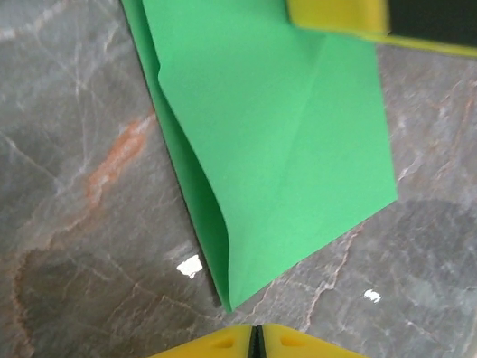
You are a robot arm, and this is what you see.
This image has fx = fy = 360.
1. Sighting down the gripper, is the green sheet at [269, 107] within 30 mm of that line?
No.
2. How much approach distance remains between the fingertips and the green sheet at [269, 107]? (Unit: mm) Just the number.
40
